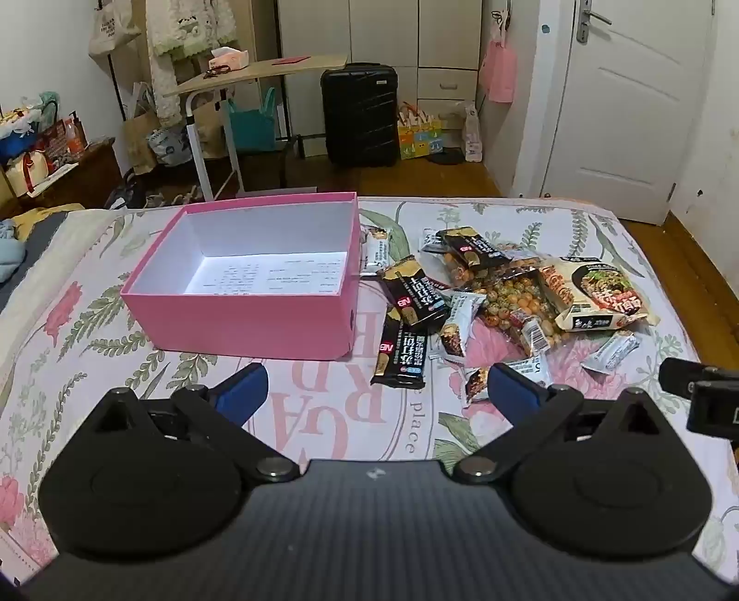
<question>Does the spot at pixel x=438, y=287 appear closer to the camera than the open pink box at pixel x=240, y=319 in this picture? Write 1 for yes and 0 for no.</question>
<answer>0</answer>
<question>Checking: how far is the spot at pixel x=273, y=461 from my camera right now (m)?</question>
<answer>0.061 m</answer>
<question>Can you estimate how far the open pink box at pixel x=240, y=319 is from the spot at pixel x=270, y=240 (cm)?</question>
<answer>21.3 cm</answer>
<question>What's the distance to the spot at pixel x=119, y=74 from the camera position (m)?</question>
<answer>1.264 m</answer>
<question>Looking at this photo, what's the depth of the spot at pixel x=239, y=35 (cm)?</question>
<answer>138.8 cm</answer>
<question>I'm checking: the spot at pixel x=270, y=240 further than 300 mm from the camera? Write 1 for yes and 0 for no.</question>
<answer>1</answer>
